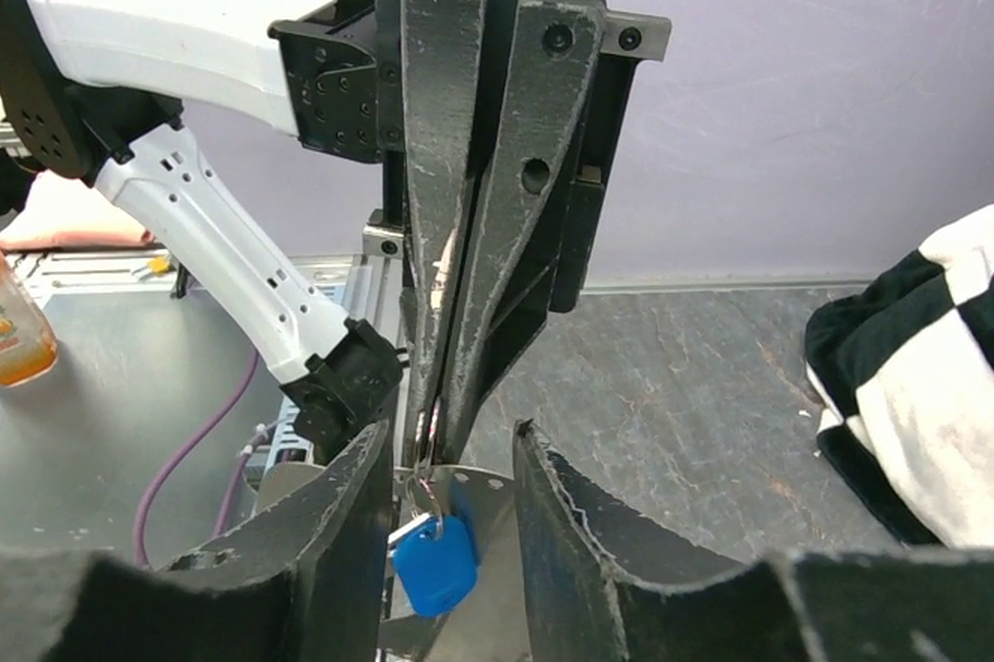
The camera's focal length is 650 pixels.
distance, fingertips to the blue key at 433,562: 4.3 cm
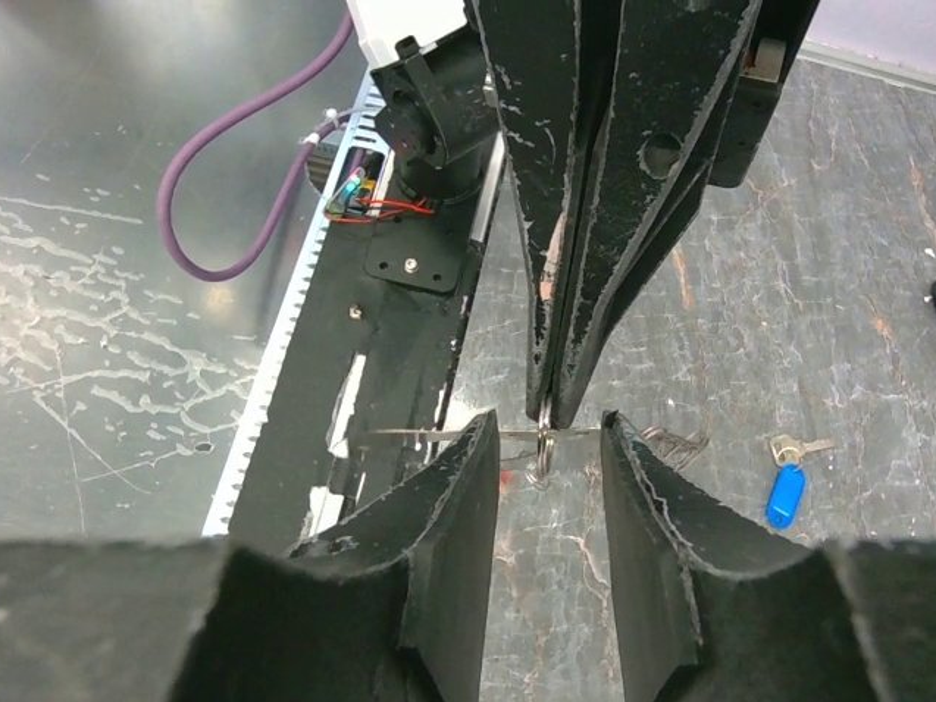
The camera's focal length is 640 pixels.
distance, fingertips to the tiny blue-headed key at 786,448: 37.6 cm
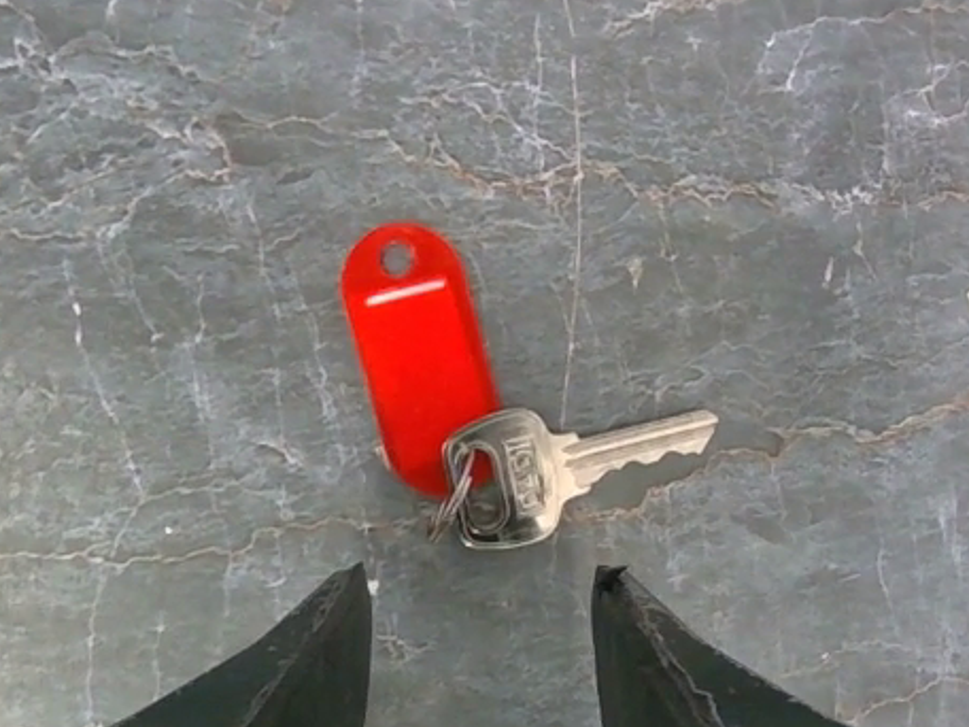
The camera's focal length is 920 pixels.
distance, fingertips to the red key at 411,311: 5.1 cm
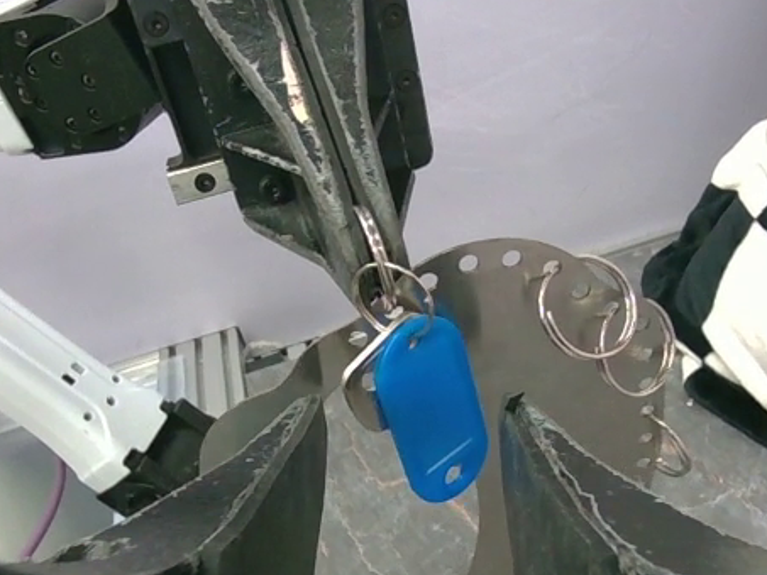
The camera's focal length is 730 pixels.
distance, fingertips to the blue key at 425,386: 0.8 cm
